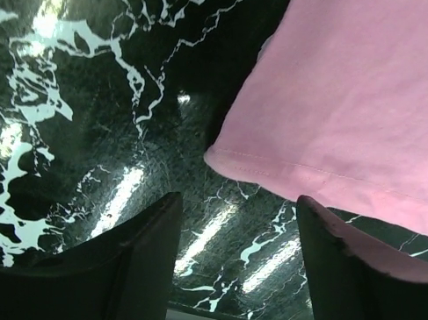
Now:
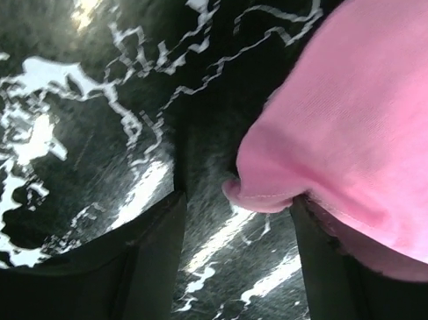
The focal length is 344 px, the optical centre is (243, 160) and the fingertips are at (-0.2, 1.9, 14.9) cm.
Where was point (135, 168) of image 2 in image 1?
[139, 125]
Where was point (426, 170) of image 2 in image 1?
[400, 112]
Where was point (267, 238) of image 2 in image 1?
[263, 190]
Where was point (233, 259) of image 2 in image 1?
[232, 216]
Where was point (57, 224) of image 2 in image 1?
[62, 190]
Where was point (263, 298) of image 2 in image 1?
[261, 256]
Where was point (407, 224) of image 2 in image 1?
[386, 168]
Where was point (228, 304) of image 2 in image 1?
[228, 265]
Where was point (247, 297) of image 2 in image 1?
[246, 256]
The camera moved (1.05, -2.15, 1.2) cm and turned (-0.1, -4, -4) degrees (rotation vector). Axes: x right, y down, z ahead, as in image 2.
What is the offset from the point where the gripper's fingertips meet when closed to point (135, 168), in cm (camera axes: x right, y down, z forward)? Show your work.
Match in image 1: (139, 125)
Lens distortion: small
Without the rotation = (139, 125) rotated by (0.1, 4, 4) degrees = (167, 119)
Parallax in y = 119 - 168 = -49 px
Pixels from centre = 119 - 160 = -41 px
Depth = (focal length * move down - pixels from centre * move ahead) / parallax = (344 * (-2.15) - (-41) * 1.2) / (-49) = (-739.6 - (-49.2)) / (-49) = -690.4 / (-49) = 14.1 cm
Right of the camera = (x - centre x) * depth / focal length = (135 - 243) * 14.1 / 344 = -4.4 cm
Down from the camera = (y - centre y) * depth / focal length = (168 - 160) * 14.1 / 344 = 0.3 cm
Offset = (right, down, depth) - fingertips = (-4.4, 0.3, 14.1) - (-0.2, 1.9, 14.9) = (-4.2, -1.6, -0.8) cm
Between the fingers? maybe
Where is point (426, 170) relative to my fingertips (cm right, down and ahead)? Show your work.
Match in image 1: (400, 112)
Lens distortion: small
Without the rotation = (400, 112) rotated by (0.1, 4, 4) degrees = (433, 122)
Parallax in y = 122 - 170 = -48 px
Pixels from centre = 122 - 160 = -38 px
Depth = (focal length * move down - pixels from centre * move ahead) / parallax = (344 * (-2.15) - (-38) * 1.2) / (-48) = (-739.6 - (-45.6)) / (-48) = -694 / (-48) = 14.5 cm
Right of the camera = (x - centre x) * depth / focal length = (426 - 243) * 14.5 / 344 = 7.7 cm
Down from the camera = (y - centre y) * depth / focal length = (170 - 160) * 14.5 / 344 = 0.4 cm
Offset = (right, down, depth) - fingertips = (7.7, 0.4, 14.5) - (-0.2, 1.9, 14.9) = (7.9, -1.5, -0.4) cm
Between the fingers? no
